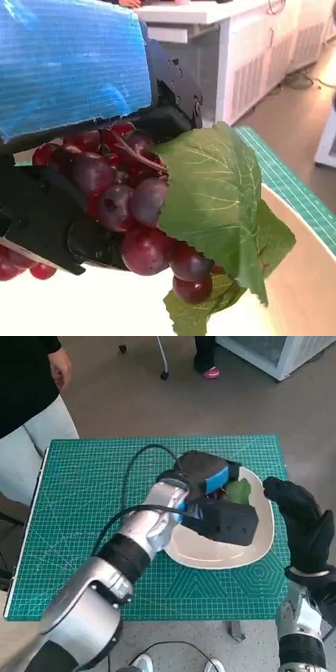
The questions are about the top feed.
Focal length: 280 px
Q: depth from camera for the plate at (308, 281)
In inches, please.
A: 7 inches
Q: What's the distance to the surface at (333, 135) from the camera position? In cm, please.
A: 133 centimeters
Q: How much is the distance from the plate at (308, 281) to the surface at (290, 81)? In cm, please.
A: 254 centimeters
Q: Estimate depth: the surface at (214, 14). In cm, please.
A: 121 centimeters
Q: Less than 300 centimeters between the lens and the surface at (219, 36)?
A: Yes
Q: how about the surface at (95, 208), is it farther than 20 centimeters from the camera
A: No
